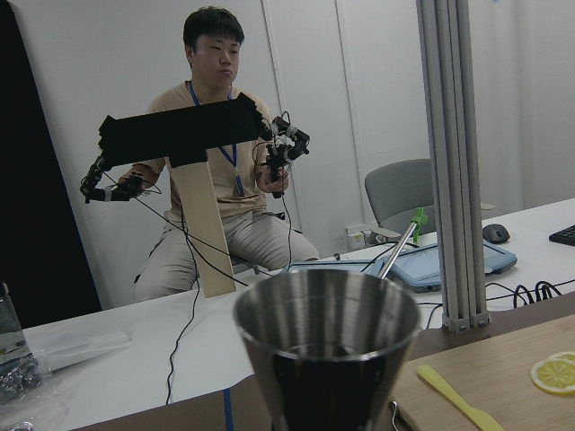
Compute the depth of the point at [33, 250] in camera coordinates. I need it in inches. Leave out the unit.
86.8
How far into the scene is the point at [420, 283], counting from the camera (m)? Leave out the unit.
1.023
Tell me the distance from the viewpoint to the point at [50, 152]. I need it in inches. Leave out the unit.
84.6
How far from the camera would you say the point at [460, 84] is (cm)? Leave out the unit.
58.2
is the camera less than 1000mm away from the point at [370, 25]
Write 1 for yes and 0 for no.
0
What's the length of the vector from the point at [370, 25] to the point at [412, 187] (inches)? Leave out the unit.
41.8
